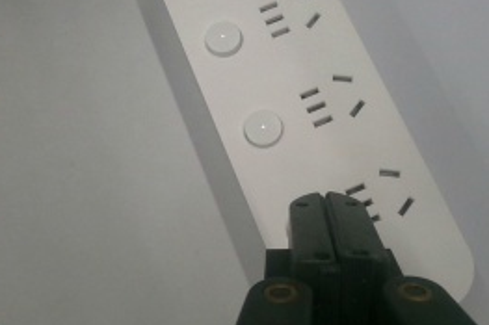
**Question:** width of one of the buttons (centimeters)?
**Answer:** 1.4 centimetres.

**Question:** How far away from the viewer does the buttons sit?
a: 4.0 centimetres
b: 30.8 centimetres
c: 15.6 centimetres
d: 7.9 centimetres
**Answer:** c

